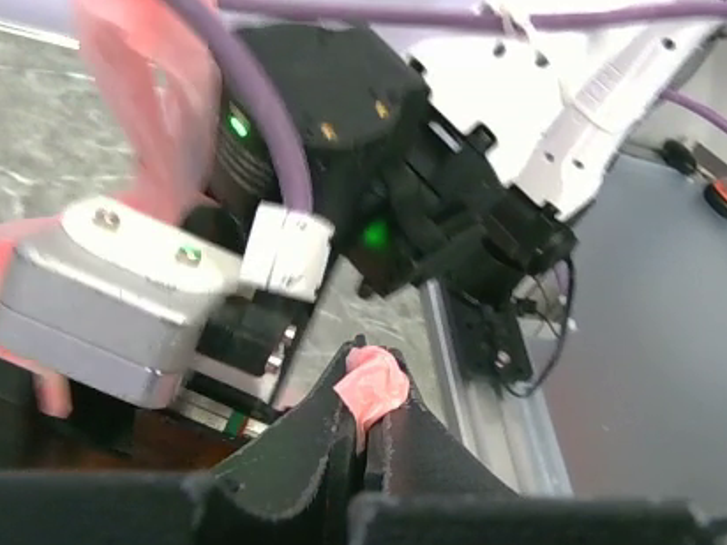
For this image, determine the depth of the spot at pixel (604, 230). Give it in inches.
31.1
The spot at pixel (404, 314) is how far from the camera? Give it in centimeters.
58.9
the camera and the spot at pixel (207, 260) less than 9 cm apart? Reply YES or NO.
NO
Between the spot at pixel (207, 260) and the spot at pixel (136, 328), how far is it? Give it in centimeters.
2.8
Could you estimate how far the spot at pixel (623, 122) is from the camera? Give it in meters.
0.442
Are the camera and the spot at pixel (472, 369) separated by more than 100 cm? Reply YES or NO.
NO
